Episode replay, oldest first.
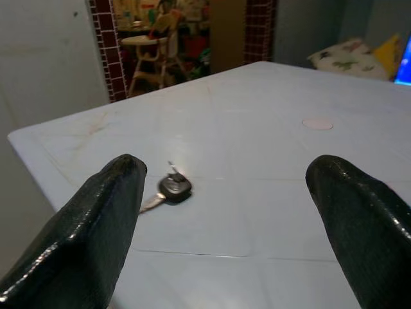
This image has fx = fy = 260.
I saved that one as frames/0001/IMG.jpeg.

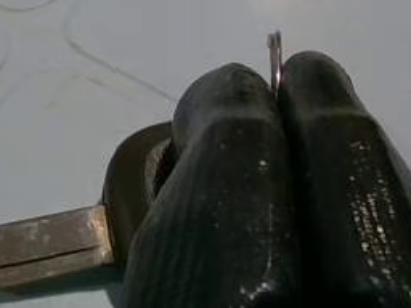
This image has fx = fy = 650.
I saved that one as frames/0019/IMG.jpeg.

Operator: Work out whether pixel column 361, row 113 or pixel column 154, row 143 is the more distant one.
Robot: Pixel column 154, row 143 is more distant.
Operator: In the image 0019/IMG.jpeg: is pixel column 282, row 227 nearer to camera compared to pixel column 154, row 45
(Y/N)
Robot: Y.
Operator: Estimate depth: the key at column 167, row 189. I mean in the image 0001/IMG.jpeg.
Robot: Its depth is about 0.298 m.
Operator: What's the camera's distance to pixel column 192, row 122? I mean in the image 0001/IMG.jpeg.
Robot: Roughly 0.491 m.
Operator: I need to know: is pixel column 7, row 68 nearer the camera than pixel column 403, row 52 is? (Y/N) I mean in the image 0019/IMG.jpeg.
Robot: Y.
